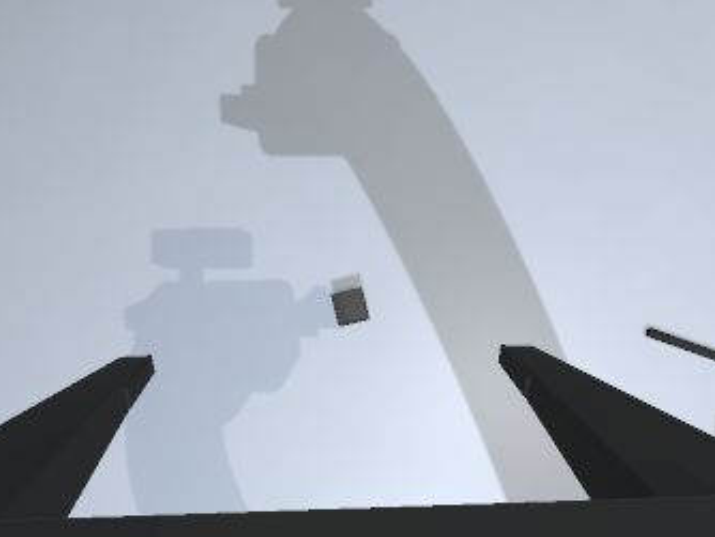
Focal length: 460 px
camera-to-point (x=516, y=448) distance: 13.6 in
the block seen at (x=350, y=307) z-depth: 13.6 in
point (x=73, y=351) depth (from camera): 14.8 in
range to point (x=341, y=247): 14.9 in
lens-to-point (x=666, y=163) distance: 14.9 in
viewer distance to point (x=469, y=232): 14.8 in
